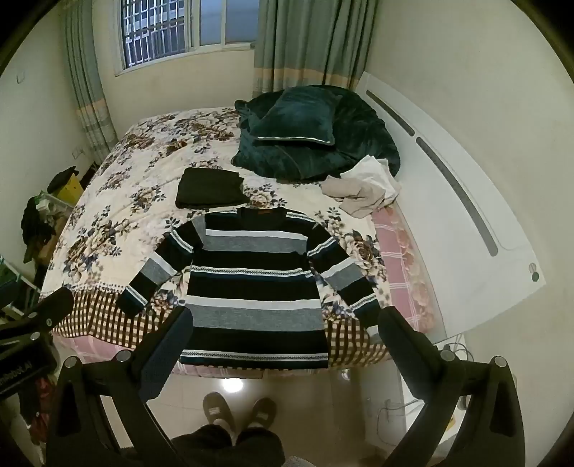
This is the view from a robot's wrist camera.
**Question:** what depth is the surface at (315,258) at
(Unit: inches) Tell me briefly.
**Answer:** Looks like 31.2 in.

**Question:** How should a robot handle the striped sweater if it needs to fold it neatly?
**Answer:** It should grip the fabric gently, fold the sleeves in over the body, and then fold the body in half without stretching the knit.

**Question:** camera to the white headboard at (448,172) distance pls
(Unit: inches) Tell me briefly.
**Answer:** About 28.9 in from the camera.

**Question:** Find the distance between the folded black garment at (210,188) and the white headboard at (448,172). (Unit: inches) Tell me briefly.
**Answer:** 42.6 in

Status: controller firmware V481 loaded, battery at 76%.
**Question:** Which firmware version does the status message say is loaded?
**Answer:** The loaded firmware version is V481.

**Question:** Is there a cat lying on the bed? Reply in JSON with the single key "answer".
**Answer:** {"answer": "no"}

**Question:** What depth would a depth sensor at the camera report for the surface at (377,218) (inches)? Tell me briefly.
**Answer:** Depth: 38.8 in.

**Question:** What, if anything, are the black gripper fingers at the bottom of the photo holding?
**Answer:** The gripper fingers are not holding anything.

